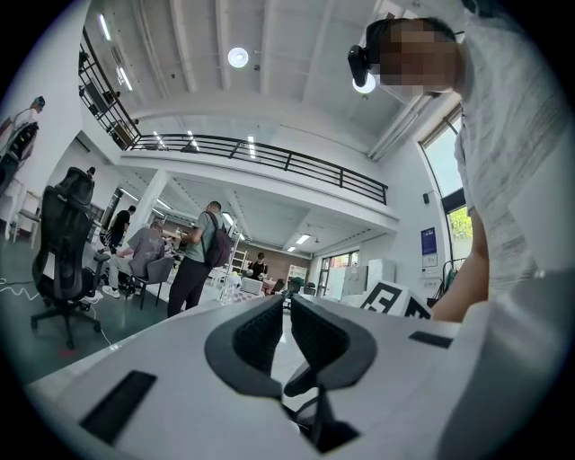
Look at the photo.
What's the spatial distance between point column 213, row 162 and point column 230, row 146, in metres? 0.89 m
Does the gap between the lens and point column 207, row 124 exceed 3 m? yes
Estimate depth: point column 213, row 162. Report lengths in metres. 2.31 m
Estimate how far from the lens point column 230, row 146 is. Report lengths in metres. 2.87 m
Determine whether point column 219, row 173 is positioned at a distance of less than 1.3 m from the camera. no
From the camera's point of view, is point column 261, row 192 or point column 367, row 116 farther away? point column 367, row 116
